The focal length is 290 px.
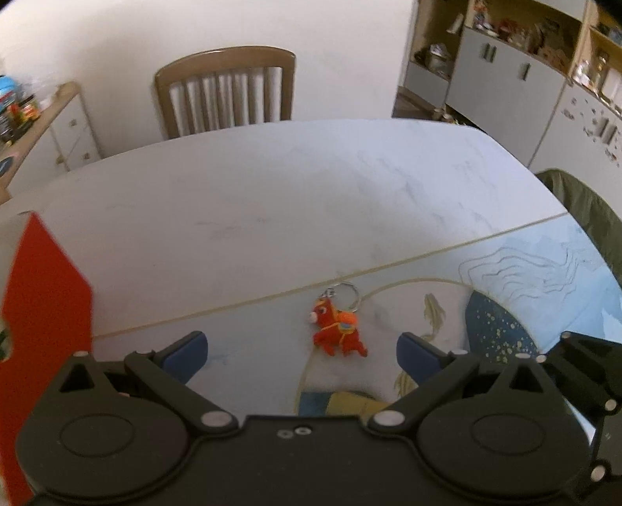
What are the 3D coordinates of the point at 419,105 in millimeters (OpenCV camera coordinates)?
(1072, -1455, 2483)

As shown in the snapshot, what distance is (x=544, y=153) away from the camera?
1455 mm

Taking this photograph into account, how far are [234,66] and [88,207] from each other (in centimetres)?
71.5

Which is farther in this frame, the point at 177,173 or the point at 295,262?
the point at 177,173

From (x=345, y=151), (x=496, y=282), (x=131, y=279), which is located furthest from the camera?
(x=345, y=151)

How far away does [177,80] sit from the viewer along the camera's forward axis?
2.386 feet

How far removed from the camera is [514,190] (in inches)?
15.43

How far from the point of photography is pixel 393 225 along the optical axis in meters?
0.31

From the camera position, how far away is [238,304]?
0.24 m

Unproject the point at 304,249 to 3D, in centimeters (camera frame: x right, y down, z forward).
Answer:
(-0.6, -0.3, 27.7)

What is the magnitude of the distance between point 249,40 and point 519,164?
3.016 feet

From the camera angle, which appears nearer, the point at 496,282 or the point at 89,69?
the point at 496,282

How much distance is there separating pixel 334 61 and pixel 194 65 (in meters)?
0.55

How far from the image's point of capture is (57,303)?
157 mm

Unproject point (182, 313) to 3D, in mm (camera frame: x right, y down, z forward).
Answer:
(-108, 50, 226)

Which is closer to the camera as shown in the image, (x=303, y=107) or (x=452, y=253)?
(x=452, y=253)

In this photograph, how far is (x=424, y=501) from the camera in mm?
33

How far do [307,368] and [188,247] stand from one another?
0.533ft

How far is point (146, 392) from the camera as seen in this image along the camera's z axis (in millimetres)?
67

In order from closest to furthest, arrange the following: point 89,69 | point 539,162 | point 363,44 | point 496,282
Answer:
point 496,282 < point 89,69 < point 363,44 < point 539,162

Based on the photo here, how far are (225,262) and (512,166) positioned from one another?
53.1cm

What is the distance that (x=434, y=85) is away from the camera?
2.24 meters

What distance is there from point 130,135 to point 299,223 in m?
0.99
